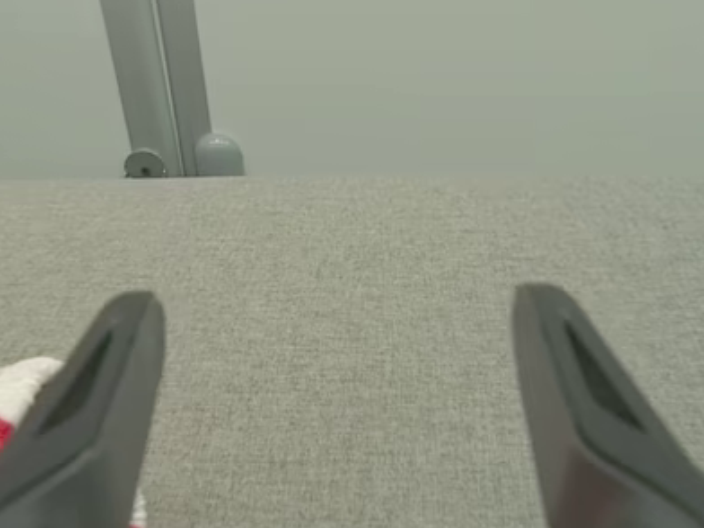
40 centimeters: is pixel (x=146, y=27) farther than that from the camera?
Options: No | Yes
Yes
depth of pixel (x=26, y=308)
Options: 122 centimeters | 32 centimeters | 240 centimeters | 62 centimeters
32 centimeters
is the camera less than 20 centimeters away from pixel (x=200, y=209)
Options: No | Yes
No
